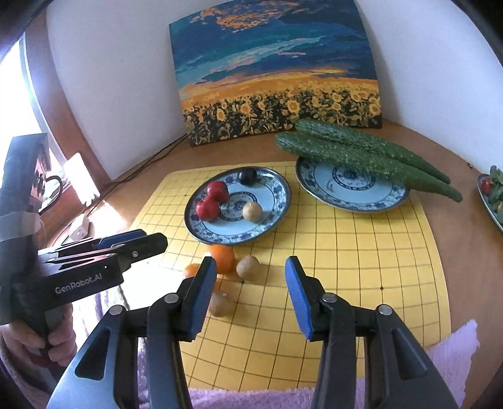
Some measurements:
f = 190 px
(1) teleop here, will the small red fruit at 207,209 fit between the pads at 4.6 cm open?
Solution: Yep.
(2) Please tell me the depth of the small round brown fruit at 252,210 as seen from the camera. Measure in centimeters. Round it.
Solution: 22 cm from the camera.
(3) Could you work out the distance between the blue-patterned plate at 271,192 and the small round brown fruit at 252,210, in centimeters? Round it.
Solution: Approximately 6 cm.
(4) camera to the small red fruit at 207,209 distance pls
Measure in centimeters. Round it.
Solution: That's 24 cm.
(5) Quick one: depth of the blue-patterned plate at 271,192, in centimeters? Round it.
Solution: Approximately 27 cm.
